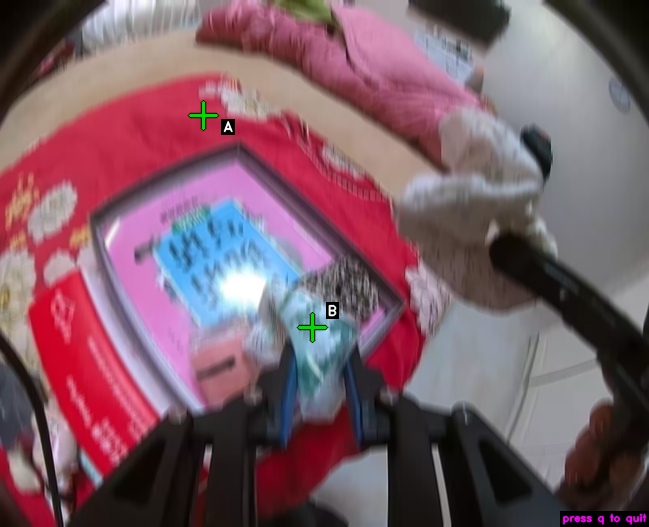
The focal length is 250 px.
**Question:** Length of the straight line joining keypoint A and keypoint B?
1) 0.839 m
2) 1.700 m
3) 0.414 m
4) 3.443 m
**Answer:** 3

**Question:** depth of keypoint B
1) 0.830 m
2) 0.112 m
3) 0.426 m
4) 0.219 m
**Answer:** 2

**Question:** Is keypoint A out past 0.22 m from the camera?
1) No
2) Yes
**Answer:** 2

